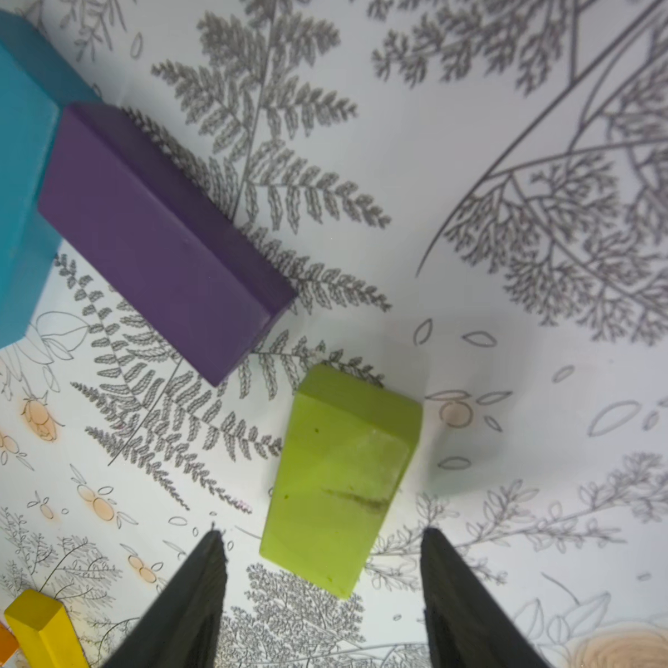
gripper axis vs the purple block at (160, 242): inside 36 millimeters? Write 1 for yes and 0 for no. 0
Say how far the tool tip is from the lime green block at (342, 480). 18 millimeters
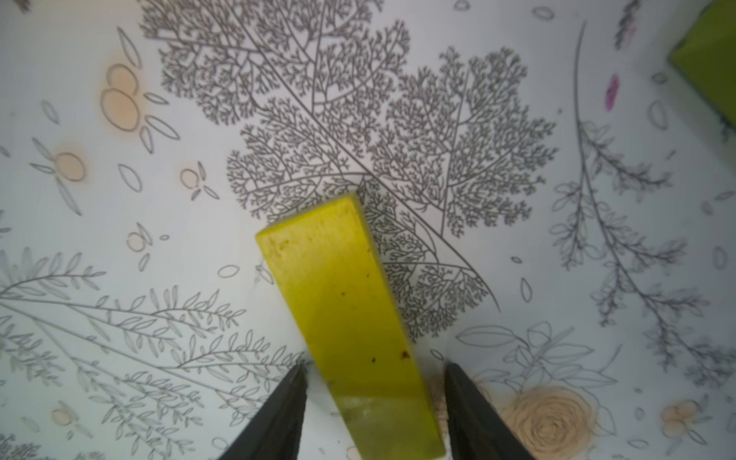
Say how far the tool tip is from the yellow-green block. 35 millimeters
